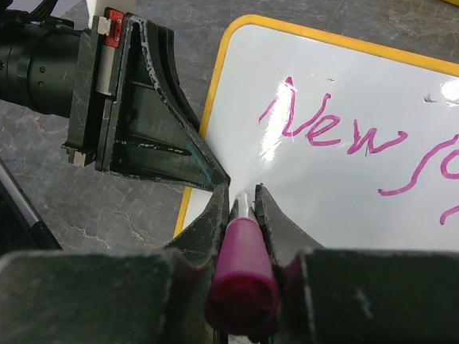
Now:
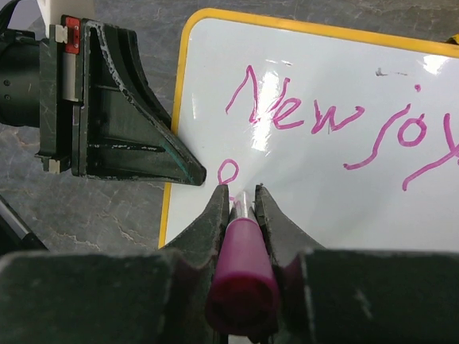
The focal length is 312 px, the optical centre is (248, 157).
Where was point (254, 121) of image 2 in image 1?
[288, 134]
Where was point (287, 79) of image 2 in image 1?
[328, 95]
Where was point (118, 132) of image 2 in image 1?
[146, 130]
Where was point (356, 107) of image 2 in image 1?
[399, 132]
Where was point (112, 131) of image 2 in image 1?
[140, 129]
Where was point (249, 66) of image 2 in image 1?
[289, 77]
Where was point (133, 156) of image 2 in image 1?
[158, 157]
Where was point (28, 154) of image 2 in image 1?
[47, 141]
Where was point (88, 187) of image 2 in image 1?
[103, 181]
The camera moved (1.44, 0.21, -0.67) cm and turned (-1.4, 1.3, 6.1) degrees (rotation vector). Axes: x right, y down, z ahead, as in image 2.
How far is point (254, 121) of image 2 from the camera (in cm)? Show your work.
Match in image 1: (288, 134)
Lens distortion: small
Corrected for the turn = (288, 134) rotated by (1.4, -1.3, -6.1) degrees = (278, 123)
Disparity in x = 278 − 254 = 24 px
Pixels from centre = 278 − 248 = 30 px
Depth = (focal length × move right − pixels from centre × move ahead) ÷ disparity = (312 × 1.44 − 30 × (-0.67)) ÷ 24 = (449.28 − (-20.1)) ÷ 24 = 469.38 ÷ 24 = 19.6 cm
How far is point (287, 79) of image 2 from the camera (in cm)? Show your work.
Match in image 1: (328, 95)
Lens distortion: small
Corrected for the turn = (328, 95) rotated by (1.4, -1.3, -6.1) degrees = (313, 80)
Disparity in x = 313 − 287 = 26 px
Pixels from centre = 313 − 248 = 65 px
Depth = (focal length × move right − pixels from centre × move ahead) ÷ disparity = (312 × 1.44 − 65 × (-0.67)) ÷ 26 = (449.28 − (-43.55)) ÷ 26 = 492.83 ÷ 26 = 19.0 cm
